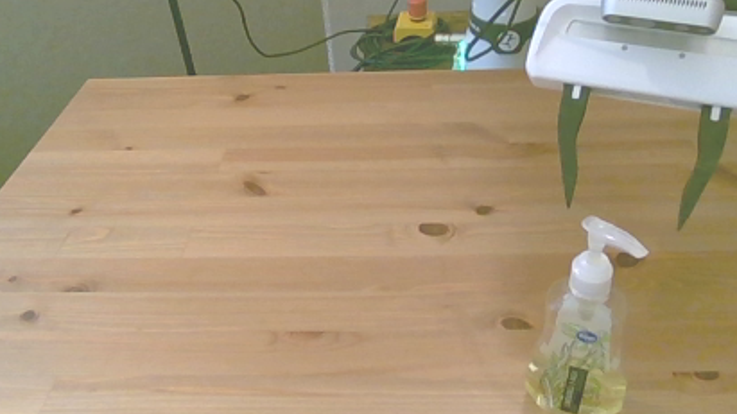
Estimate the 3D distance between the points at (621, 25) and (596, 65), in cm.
4.0
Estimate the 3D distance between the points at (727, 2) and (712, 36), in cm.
3.6
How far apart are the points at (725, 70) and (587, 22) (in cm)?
11.3
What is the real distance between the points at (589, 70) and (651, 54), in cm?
5.0
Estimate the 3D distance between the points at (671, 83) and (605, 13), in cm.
7.9
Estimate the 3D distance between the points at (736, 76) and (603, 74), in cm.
9.9
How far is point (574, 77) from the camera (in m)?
0.58
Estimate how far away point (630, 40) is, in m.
0.57
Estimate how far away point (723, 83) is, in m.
0.55
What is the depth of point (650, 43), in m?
0.57
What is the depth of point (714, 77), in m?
0.55
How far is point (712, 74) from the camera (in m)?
0.55
